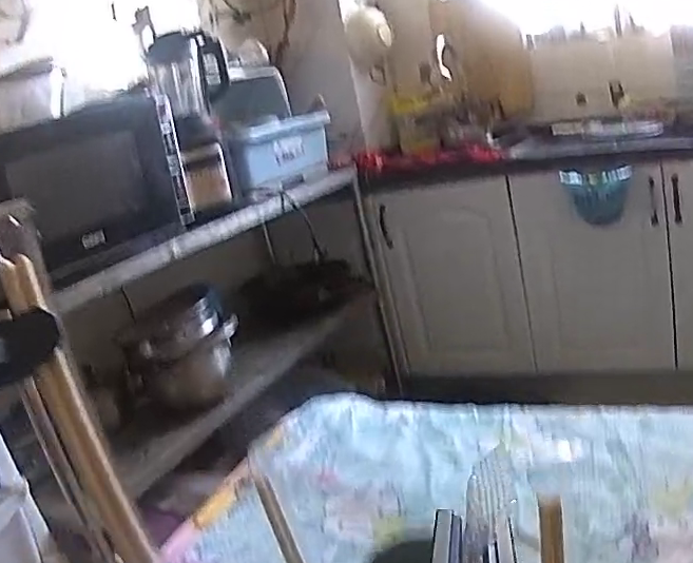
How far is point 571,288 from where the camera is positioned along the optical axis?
169.2 cm

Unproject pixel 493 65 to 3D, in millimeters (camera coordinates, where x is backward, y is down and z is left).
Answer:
(-2104, -752, -473)

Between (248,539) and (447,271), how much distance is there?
134.4 centimetres

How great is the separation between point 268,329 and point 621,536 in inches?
52.85

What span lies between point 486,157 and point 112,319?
1.05 metres

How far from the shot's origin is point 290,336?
164.0 centimetres

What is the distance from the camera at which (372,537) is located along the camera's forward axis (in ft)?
1.78

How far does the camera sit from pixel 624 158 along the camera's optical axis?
59.57 inches

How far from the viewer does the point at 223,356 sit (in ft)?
4.38

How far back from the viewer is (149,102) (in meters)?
1.16

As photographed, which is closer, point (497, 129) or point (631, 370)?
point (631, 370)

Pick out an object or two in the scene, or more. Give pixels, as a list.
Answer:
- sleeved chopsticks (97, 462)

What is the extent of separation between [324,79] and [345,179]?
0.50 m

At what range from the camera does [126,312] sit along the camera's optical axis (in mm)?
1574

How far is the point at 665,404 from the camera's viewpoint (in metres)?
1.54

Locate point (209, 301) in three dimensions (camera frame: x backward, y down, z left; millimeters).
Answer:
(-1356, 36, 292)

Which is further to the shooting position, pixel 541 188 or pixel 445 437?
pixel 541 188

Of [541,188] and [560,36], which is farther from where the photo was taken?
[560,36]
